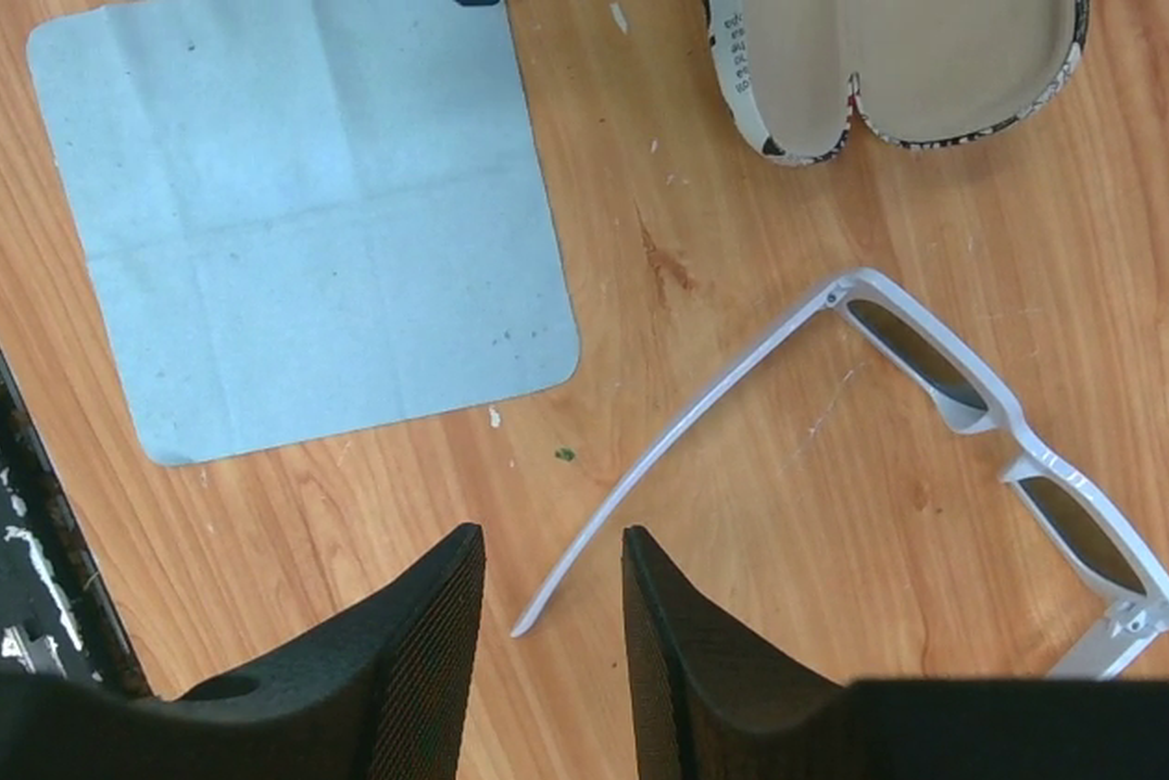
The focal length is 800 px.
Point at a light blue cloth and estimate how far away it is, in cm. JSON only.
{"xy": [291, 138], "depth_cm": 23.7}
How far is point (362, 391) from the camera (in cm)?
24.9
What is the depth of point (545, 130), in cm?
23.9
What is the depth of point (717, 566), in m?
0.262
